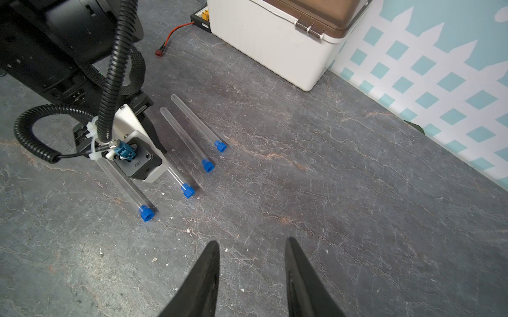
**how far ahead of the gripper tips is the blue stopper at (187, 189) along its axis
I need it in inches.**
around 6.6 in

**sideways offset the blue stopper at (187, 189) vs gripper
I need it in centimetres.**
left 10.2 cm

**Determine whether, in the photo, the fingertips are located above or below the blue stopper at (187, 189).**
below

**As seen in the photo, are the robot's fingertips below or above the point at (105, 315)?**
above

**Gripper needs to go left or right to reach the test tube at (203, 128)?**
left

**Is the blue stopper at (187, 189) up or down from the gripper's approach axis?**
down

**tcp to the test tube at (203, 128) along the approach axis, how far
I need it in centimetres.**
around 27.0 cm

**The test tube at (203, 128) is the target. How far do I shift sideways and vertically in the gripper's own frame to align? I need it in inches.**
left 3.7 in, down 1.0 in

